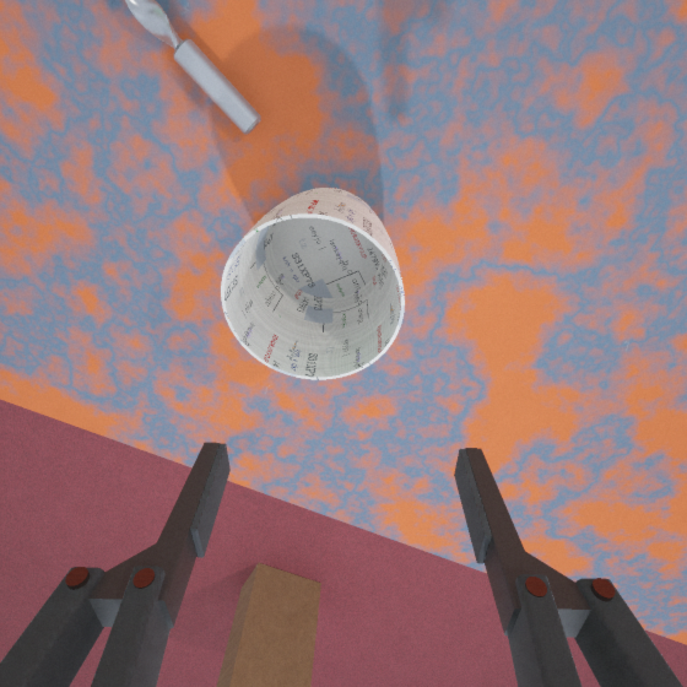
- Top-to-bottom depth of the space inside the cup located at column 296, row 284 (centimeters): 6.4
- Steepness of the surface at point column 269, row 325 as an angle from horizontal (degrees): 86
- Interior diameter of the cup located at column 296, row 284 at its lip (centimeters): 6.8
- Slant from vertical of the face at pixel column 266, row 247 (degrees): 11
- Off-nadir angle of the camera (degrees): 32
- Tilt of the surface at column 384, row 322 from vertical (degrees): 3
